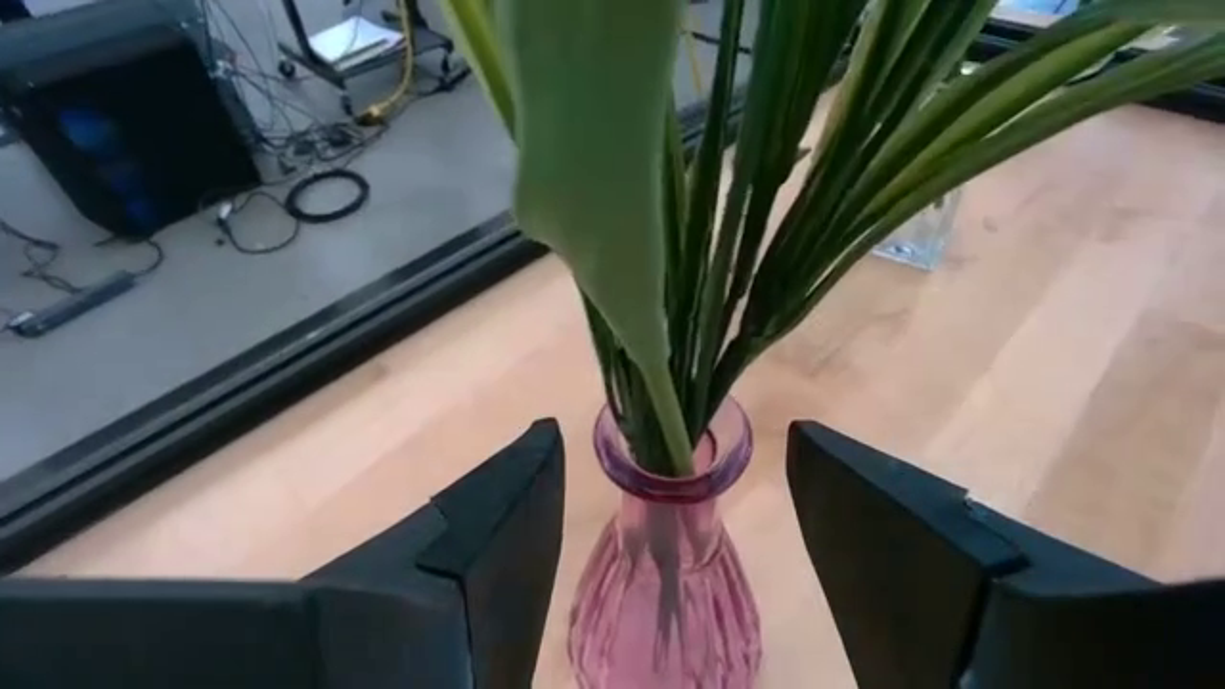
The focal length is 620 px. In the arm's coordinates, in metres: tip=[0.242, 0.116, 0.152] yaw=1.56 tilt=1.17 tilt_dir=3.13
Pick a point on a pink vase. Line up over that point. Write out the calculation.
Pink vase: at (659, 573)
Going straight down, the gripper lands at: (674, 458)
Gap right in the image ≈ 0.001 m
Gap up in the image ≈ 0.013 m (measured in the arm's xy plane; from this camera angle, the point appears below the landing spot)
Image right, in the arm's axes = (cos(yaw), sin(yaw)) = (cos(1.56), sin(1.56)) = (0.011, 1.000)
Image up, in the arm's axes = (-sin(yaw), cos(yaw)) = (-1.000, 0.011)
Move = gap right * image right + gap up * image up = 0.001 * (0.011, 1.000) + 0.013 * (-1.000, 0.011) = (-0.013, 0.001) m
Target = tip + move = (0.242, 0.116) + (-0.013, 0.001) = (0.229, 0.117) m
Distance to move = sqrt((-0.013)^2 + 0.001^2) = 0.013 m
Already lined up (within 0.02 m)? 0.013 < 0.02, so yes
